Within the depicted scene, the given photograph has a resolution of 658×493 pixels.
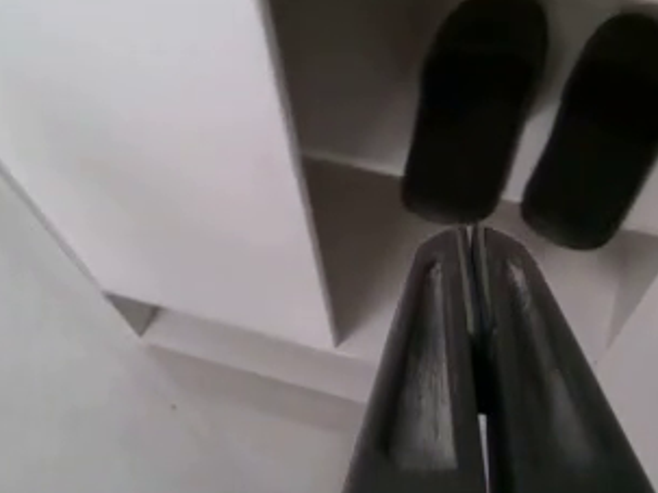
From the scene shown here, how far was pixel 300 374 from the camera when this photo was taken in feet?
2.640

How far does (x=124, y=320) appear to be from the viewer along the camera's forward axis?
890mm

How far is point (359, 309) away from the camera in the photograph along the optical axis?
693mm

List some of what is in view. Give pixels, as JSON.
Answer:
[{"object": "open white cabinet", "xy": [98, 96]}, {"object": "white shelf", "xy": [348, 146]}]

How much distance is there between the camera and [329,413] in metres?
0.798
